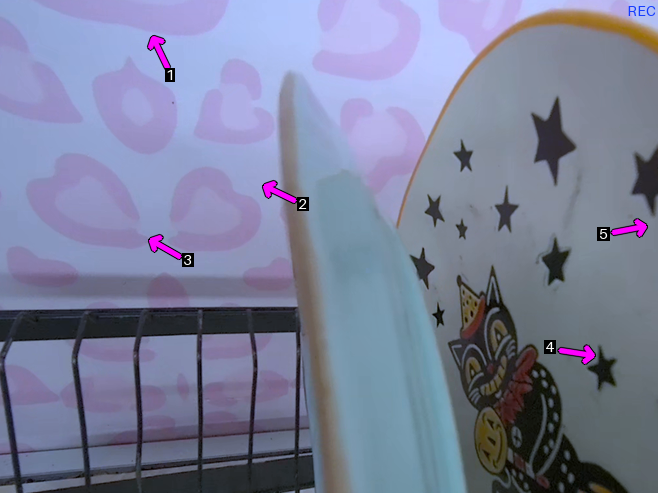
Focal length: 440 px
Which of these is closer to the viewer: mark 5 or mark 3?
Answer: mark 5
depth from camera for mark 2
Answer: 31.7 cm
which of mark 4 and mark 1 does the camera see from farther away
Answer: mark 1
